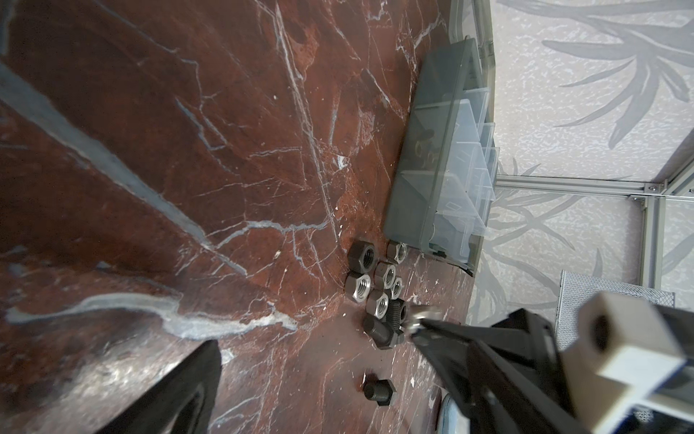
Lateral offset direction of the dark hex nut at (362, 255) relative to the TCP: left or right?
right
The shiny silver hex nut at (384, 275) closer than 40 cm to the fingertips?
Yes
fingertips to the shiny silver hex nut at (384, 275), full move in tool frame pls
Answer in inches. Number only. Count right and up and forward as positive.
(1.6, -2.8, 5.2)
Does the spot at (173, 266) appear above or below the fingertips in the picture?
Above
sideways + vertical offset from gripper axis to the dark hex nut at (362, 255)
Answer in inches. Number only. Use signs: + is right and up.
(0.6, -1.2)
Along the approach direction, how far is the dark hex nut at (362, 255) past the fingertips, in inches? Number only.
4.2
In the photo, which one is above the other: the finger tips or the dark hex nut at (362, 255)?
The dark hex nut at (362, 255)
